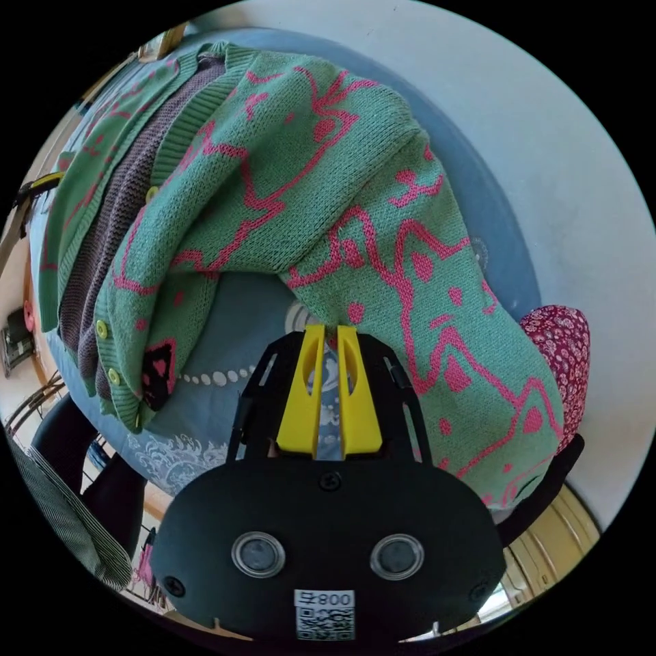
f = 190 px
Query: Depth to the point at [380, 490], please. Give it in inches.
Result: approximately 1.7 inches
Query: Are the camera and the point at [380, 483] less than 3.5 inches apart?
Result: yes
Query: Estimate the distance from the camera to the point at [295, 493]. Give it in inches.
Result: approximately 1.6 inches
